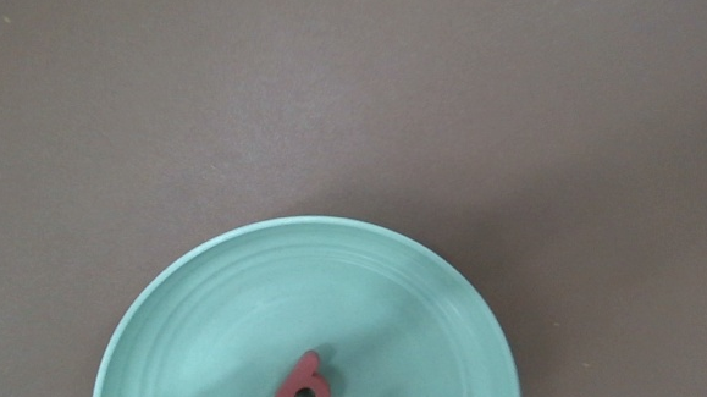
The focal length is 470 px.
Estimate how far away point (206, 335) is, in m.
0.229
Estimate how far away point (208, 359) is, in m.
0.231
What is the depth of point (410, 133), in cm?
23.3
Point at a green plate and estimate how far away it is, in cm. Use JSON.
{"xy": [410, 343], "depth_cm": 23.7}
